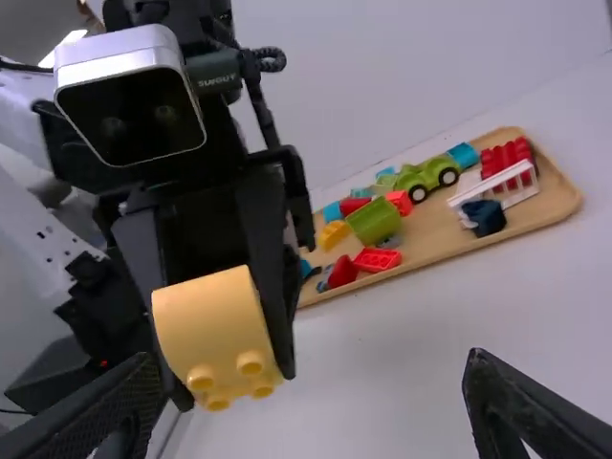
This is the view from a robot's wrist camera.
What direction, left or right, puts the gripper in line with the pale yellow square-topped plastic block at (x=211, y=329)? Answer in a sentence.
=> To reach the pale yellow square-topped plastic block at (x=211, y=329), the hand has to go left.
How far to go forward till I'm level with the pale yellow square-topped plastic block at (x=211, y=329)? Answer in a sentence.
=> To be level with the pale yellow square-topped plastic block at (x=211, y=329), the gripper must still advance 23 mm.
